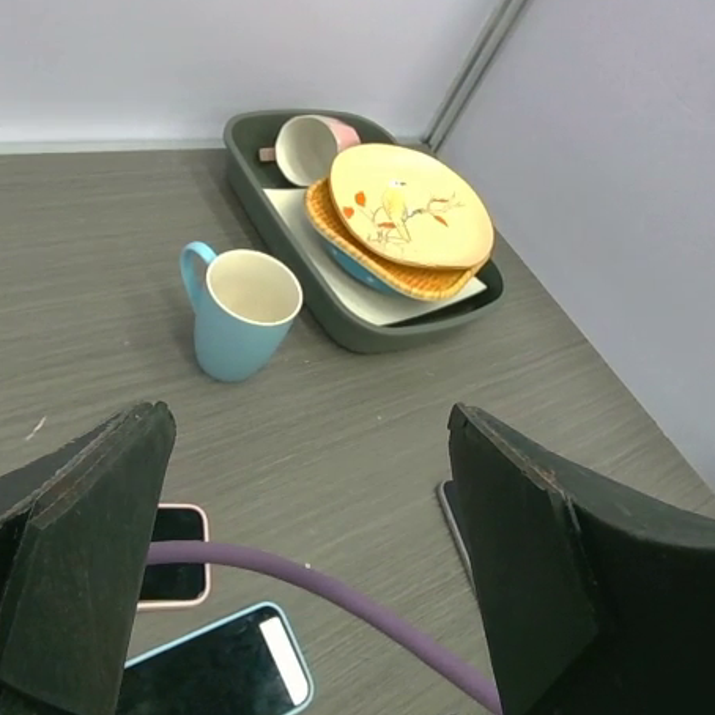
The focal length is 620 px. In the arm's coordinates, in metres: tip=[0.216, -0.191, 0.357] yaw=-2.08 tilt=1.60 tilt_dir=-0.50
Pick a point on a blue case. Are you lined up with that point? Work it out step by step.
Blue case: pixel (259, 605)
Going straight down, the gripper lands at: (129, 707)
Offset right in the image: about 0.080 m
Offset up in the image: about 0.070 m
Image right, in the arm's axes = (cos(yaw), sin(yaw)) = (cos(-2.08), sin(-2.08)) = (-0.487, -0.873)
Image up, in the arm's axes = (-sin(yaw), cos(yaw)) = (0.873, -0.487)
Move = offset right * image right + offset up * image up = 0.080 * (-0.487, -0.873) + 0.070 * (0.873, -0.487) = (0.022, -0.104) m
Goal = tip + move = (0.216, -0.191) + (0.022, -0.104) = (0.238, -0.295) m
Distance to move = sqrt(0.022^2 + (-0.104)^2) = 0.106 m
Lined up (within 0.02 m)? 0.106 >= 0.02, so no
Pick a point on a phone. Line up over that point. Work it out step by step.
Phone: pixel (237, 668)
Going straight down, the gripper lands at: (129, 707)
Offset right in the image: about 0.067 m
Offset up in the image: about 0.026 m
Image right, in the arm's axes = (cos(yaw), sin(yaw)) = (cos(-2.08), sin(-2.08)) = (-0.487, -0.873)
Image up, in the arm's axes = (-sin(yaw), cos(yaw)) = (0.873, -0.487)
Move = offset right * image right + offset up * image up = 0.067 * (-0.487, -0.873) + 0.026 * (0.873, -0.487) = (-0.010, -0.071) m
Goal = tip + move = (0.216, -0.191) + (-0.010, -0.071) = (0.206, -0.262) m
Distance to move = sqrt((-0.010)^2 + (-0.071)^2) = 0.072 m
Lined up before the move (within 0.02 m)? 0.072 >= 0.02, so no
